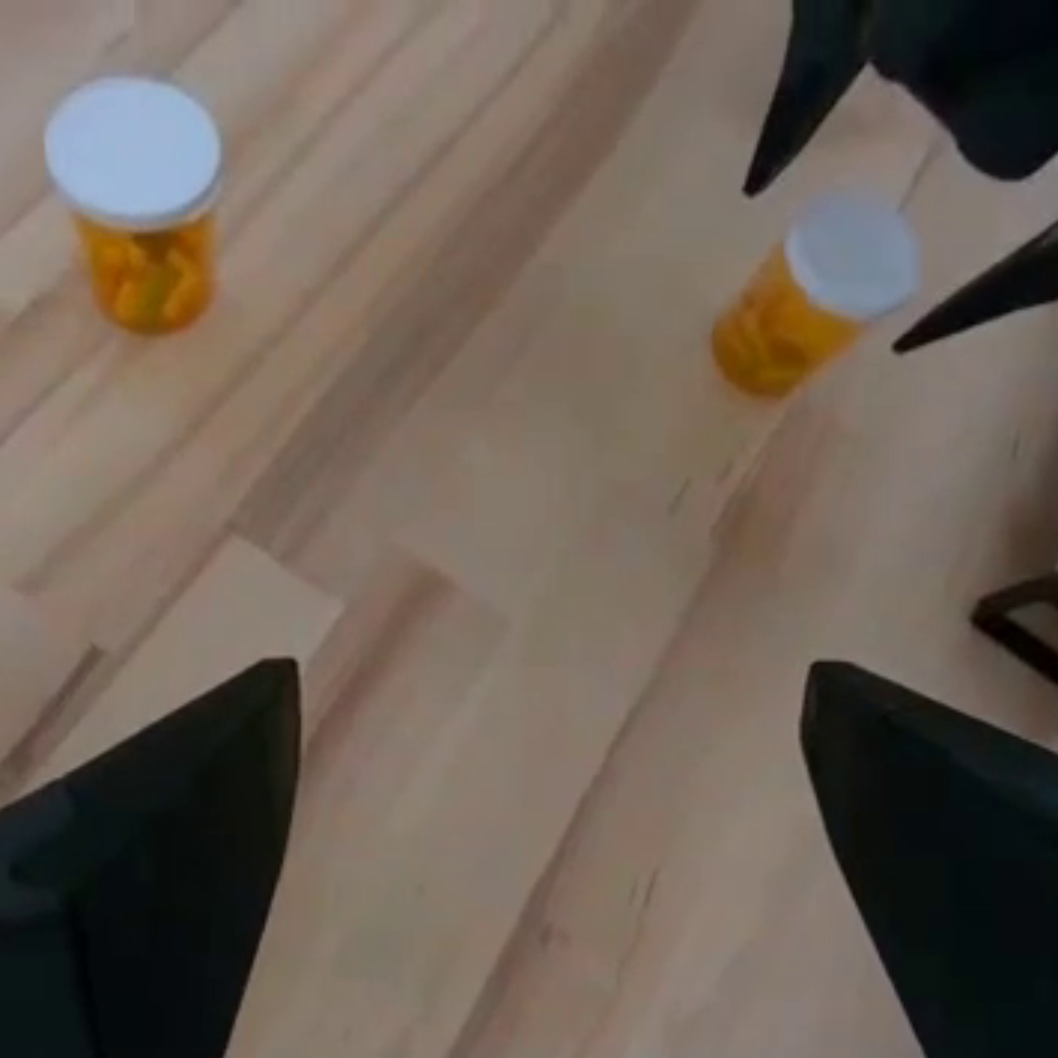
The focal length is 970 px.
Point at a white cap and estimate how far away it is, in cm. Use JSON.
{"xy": [132, 144], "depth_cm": 25.8}
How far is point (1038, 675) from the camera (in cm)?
35.0
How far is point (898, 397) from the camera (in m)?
0.376
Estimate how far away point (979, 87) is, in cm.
19.2
